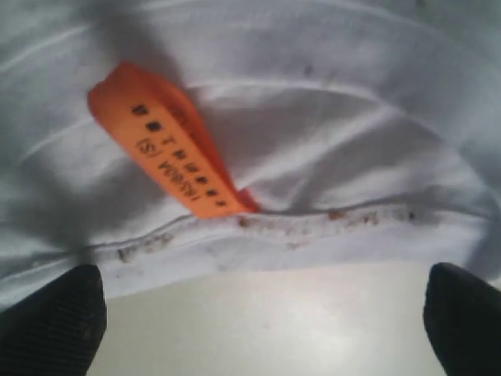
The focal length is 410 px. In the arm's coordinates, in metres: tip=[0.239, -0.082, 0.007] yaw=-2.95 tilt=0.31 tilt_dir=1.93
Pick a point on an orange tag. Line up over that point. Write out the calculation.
Orange tag: pixel (143, 111)
Where the gripper would land: (265, 263)
Offset right in the picture ≈ -0.029 m
Offset up in the picture ≈ 0.057 m
Picture right, in the arm's axes = (cos(yaw), sin(yaw)) = (cos(-2.95), sin(-2.95)) = (-0.982, -0.190)
Picture up, in the arm's axes = (-sin(yaw), cos(yaw)) = (0.190, -0.982)
Move = offset right * picture right + offset up * picture up = -0.029 * (-0.982, -0.190) + 0.057 * (0.190, -0.982) = (0.039, -0.050) m
Target = tip + move = (0.239, -0.082) + (0.039, -0.050) = (0.278, -0.132) m
Length of the move = sqrt(0.039^2 + (-0.050)^2) = 0.063 m
Already lined up (within 0.02 m)? 0.063 >= 0.02, so no
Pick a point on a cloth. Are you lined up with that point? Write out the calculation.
Cloth: pixel (367, 117)
Where the gripper would land: (265, 263)
Offset right in the picture ≈ 0.023 m
Offset up in the picture ≈ 0.052 m
Picture right, in the arm's axes = (cos(yaw), sin(yaw)) = (cos(-2.95), sin(-2.95)) = (-0.982, -0.190)
Picture up, in the arm's axes = (-sin(yaw), cos(yaw)) = (0.190, -0.982)
Move = offset right * picture right + offset up * picture up = 0.023 * (-0.982, -0.190) + 0.052 * (0.190, -0.982) = (-0.013, -0.055) m
Target = tip + move = (0.239, -0.082) + (-0.013, -0.055) = (0.226, -0.137) m
Length of the move = sqrt((-0.013)^2 + (-0.055)^2) = 0.057 m
Lined up (within 0.02 m)? 0.057 >= 0.02, so no
